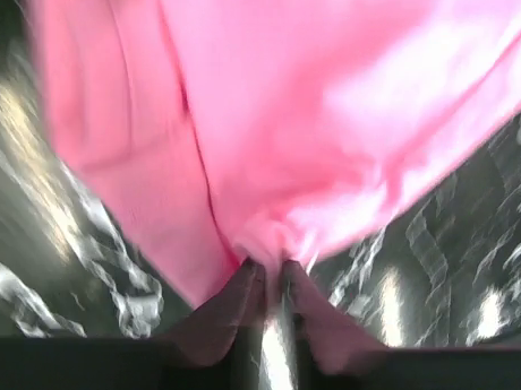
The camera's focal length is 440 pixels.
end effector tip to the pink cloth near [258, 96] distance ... 4 inches
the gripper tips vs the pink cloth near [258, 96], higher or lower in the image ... lower
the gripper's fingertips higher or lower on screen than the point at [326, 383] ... higher
